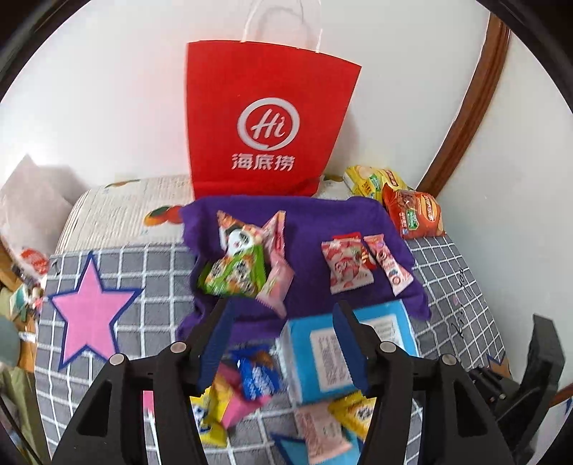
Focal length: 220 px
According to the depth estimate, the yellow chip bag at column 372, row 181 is 42.7 centimeters from the camera.
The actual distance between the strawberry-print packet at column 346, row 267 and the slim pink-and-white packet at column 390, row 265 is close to 8.6 centimeters.
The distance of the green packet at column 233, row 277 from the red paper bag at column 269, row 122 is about 20.9 centimeters.
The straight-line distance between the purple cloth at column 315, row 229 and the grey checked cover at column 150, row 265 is 26.8 centimeters.
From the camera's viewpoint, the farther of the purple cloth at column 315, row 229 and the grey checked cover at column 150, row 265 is the purple cloth.
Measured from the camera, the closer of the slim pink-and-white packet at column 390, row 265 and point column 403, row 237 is the slim pink-and-white packet at column 390, row 265.
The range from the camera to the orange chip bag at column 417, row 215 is 39.8 centimeters.
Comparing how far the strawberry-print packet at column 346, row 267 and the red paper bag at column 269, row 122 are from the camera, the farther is the strawberry-print packet.
